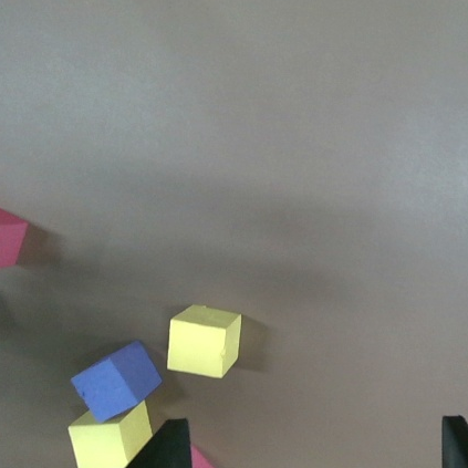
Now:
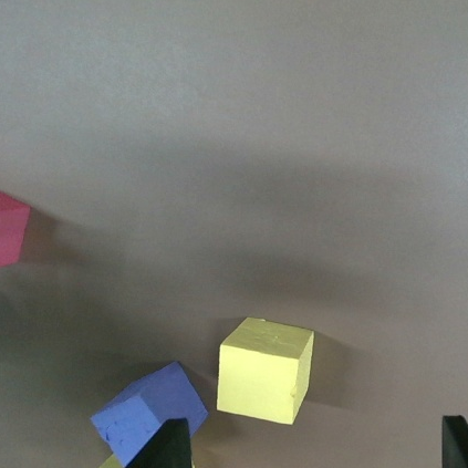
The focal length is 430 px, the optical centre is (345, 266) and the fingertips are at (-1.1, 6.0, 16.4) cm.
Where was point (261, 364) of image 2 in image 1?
[199, 334]
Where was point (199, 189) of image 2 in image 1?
[163, 210]
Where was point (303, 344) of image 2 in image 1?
[231, 321]
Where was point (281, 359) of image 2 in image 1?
[213, 329]
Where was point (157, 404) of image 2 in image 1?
[123, 368]
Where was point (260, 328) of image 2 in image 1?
[201, 311]
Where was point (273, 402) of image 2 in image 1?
[208, 361]
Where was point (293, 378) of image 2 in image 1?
[222, 343]
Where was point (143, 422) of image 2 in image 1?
[111, 380]
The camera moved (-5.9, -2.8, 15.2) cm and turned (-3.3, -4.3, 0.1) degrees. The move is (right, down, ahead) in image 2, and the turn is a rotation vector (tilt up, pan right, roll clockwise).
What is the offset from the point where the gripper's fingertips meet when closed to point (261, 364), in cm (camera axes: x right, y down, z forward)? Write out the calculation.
Match in image 1: (199, 334)
Lens distortion: small
Corrected for the turn = (199, 334) rotated by (3.3, 4.3, -0.1) degrees = (235, 308)
Disparity in y = 308 - 364 = -56 px
Pixels from centre = 308 - 266 = 42 px
Depth = (focal length * move down - pixels from centre * move ahead) / disparity = (430 * (-2.8) - 42 * 15.2) / (-56) = (-1204 - 638.4) / (-56) = -1842.4 / (-56) = 32.9 cm
Right of the camera = (x - centre x) * depth / focal length = (261 - 345) * 32.9 / 430 = -6.4 cm
Down from the camera = (y - centre y) * depth / focal length = (364 - 266) * 32.9 / 430 = 7.5 cm
Offset = (right, down, depth) - fingertips = (-6.4, 7.5, 32.9) - (-1.1, 6.0, 16.4) = (-5.3, 1.5, 16.5) cm
Is that point where the fingertips would close? no
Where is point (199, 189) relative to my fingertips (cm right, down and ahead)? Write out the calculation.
Match in image 1: (163, 210)
Lens distortion: small
Corrected for the turn = (163, 210) rotated by (3.3, 4.3, -0.1) degrees = (198, 187)
Disparity in y = 187 - 189 = -2 px, too small to triangulate
Depth: about 36.3 cm
Right of the camera = (x - centre x) * depth / focal length = (199 - 345) * 36.3 / 430 = -12.3 cm
Down from the camera = (y - centre y) * depth / focal length = (189 - 266) * 36.3 / 430 = -6.5 cm
Offset = (right, down, depth) - fingertips = (-12.3, -6.5, 36.3) - (-1.1, 6.0, 16.4) = (-11.2, -12.5, 19.9) cm
Is that point where the fingertips would close? no
